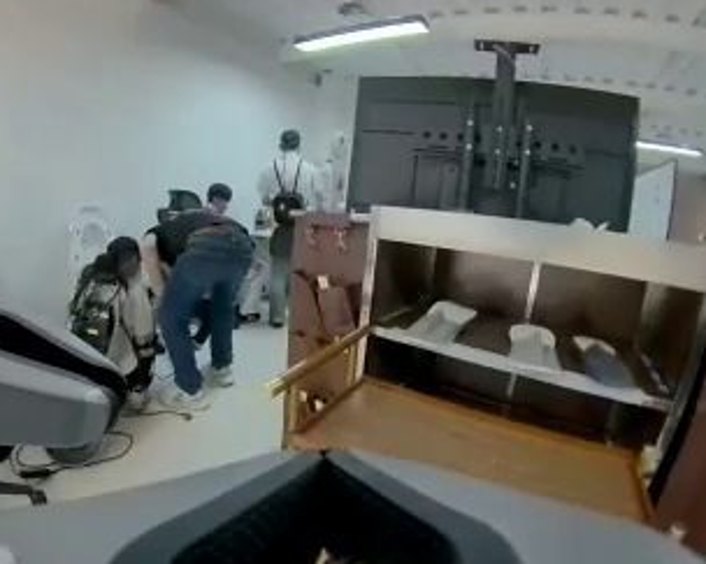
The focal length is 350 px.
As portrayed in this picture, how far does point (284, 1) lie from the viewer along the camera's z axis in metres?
2.41

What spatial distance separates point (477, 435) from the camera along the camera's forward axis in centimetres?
67.8

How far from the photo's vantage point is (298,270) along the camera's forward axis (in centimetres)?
102.3

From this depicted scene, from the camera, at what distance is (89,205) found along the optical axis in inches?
81.74

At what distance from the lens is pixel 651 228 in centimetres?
217.3

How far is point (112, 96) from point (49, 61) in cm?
51.4

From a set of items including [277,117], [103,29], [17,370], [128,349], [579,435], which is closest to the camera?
[17,370]

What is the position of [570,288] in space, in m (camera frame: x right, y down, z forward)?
(0.674, 0.023, 1.006)

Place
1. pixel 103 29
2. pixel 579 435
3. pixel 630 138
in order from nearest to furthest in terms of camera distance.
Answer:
pixel 579 435 → pixel 630 138 → pixel 103 29

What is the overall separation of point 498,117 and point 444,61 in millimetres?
2643

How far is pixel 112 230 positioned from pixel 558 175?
2.77 m

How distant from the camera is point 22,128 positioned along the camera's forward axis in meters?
1.58

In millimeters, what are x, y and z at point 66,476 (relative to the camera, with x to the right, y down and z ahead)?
(-1164, 817, 1073)

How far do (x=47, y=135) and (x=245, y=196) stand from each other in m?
1.85

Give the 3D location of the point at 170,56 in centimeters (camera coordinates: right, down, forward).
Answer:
(-147.0, -185.3, 235.0)

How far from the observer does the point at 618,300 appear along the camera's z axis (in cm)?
93.1

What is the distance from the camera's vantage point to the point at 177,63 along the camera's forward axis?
241.9 centimetres

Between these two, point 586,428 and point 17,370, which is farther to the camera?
point 586,428

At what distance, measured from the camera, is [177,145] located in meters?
2.60

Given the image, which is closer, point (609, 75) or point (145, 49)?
point (145, 49)

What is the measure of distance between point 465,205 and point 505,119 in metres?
0.36

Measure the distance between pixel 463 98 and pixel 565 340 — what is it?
3.268 ft

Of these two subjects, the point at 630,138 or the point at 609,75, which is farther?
the point at 609,75
